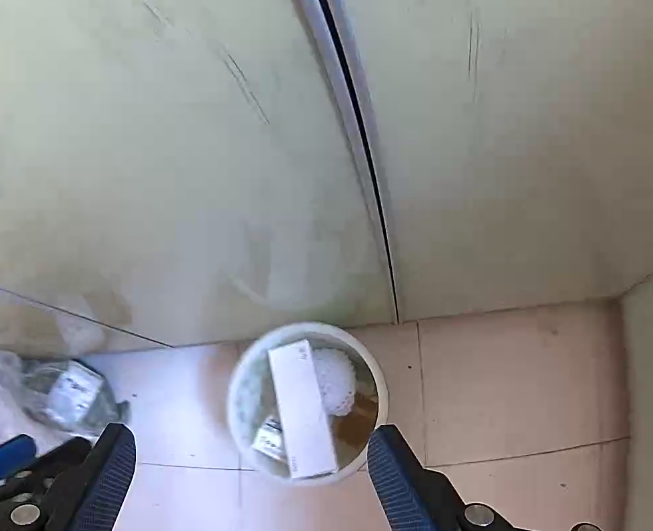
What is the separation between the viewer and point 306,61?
0.118 m

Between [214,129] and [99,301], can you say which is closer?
[214,129]

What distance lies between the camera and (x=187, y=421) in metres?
0.583

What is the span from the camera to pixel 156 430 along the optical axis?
587 mm

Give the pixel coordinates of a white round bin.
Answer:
(370,371)

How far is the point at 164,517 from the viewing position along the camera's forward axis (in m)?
0.535

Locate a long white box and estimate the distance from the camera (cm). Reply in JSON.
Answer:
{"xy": [303, 418], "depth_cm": 40.7}

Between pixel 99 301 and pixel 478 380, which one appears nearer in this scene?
pixel 99 301

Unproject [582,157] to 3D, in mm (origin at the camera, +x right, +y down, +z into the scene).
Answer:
(124, -55, 164)

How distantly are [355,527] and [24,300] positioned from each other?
1.643ft

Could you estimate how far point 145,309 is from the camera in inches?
13.88

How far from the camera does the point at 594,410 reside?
45.3 centimetres

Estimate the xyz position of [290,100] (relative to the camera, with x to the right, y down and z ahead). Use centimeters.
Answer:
(-1.0, -5.8, 13.5)

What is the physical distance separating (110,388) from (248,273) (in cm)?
51.3

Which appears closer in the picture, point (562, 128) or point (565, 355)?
point (562, 128)

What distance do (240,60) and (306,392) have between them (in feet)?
1.178

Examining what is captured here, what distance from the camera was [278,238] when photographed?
24.1 centimetres

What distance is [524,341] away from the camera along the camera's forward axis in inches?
19.88

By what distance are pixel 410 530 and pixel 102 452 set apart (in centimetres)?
7.8
